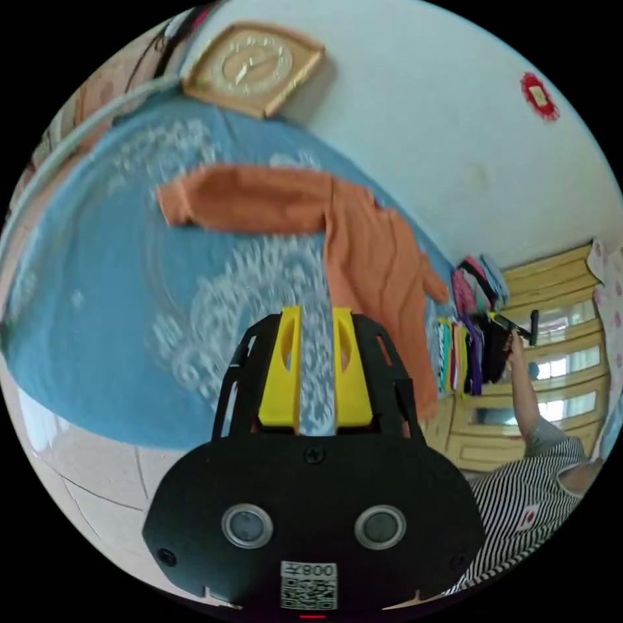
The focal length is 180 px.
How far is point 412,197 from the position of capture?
2.834 feet

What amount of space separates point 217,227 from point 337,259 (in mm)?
329

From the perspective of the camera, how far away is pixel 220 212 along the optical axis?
333 millimetres

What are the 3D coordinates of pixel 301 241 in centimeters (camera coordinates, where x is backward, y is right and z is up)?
(-48.0, -2.7, 19.1)

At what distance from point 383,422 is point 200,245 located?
0.412 metres

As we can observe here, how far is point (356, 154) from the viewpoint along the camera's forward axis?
69.6cm

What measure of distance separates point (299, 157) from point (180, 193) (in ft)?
1.614

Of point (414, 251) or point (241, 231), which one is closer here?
point (241, 231)

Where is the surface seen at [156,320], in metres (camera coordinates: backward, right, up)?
(-0.258, -0.274, -0.014)

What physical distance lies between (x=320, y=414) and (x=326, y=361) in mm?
130

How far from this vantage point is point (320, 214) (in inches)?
19.69

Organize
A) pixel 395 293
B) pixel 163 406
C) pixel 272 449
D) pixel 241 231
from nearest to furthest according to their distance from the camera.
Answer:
pixel 272 449
pixel 163 406
pixel 241 231
pixel 395 293

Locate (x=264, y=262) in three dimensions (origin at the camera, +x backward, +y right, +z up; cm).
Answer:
(-40.5, -10.8, 11.1)

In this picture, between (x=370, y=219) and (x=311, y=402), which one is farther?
(x=370, y=219)

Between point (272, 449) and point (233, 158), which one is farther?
point (233, 158)

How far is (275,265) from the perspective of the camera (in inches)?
16.52

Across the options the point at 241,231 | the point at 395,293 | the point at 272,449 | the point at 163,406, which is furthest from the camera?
the point at 395,293

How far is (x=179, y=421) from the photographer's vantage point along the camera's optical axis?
0.240 meters

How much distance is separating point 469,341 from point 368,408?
1114 millimetres

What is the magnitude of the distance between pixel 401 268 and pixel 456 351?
54.2cm

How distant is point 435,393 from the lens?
66.1 centimetres

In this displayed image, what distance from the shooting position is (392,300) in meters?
0.635

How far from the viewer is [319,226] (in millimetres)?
509
